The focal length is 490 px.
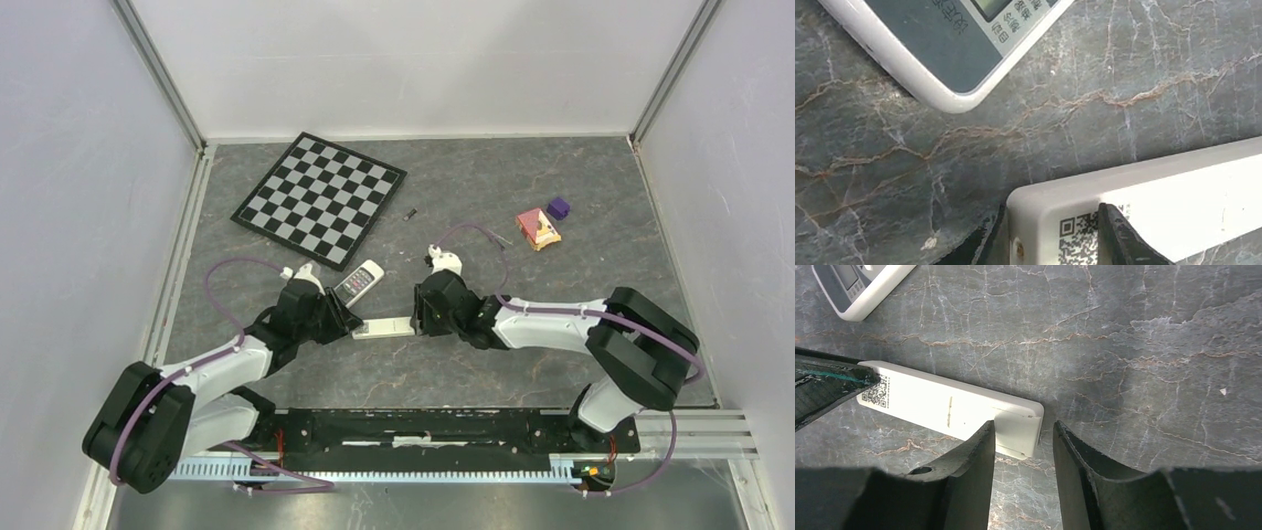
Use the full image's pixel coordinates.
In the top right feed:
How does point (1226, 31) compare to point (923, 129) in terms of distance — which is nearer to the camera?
point (923, 129)

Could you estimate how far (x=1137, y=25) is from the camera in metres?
0.168

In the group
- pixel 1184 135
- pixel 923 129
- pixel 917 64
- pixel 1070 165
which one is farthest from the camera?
pixel 1184 135

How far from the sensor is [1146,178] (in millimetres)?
160

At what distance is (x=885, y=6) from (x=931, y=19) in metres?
0.010

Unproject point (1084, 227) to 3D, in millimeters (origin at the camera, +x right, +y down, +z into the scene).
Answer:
(17, 29, 145)

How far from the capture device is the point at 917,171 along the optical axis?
13.5cm

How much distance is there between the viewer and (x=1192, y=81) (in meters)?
0.190

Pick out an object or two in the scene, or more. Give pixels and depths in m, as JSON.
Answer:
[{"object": "remote control", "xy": [1205, 194], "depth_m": 0.176}]

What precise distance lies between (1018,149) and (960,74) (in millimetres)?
41

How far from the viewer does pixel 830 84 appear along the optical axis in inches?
4.66

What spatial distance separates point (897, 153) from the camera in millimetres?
131

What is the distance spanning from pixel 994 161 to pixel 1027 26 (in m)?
0.043

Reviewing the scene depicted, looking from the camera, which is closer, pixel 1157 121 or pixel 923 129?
pixel 923 129

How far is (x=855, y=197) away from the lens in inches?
5.01

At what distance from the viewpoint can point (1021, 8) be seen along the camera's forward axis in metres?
0.123

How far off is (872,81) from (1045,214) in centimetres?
5.7

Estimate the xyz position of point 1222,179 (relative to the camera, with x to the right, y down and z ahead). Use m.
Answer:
(0.074, 0.018, 0.180)
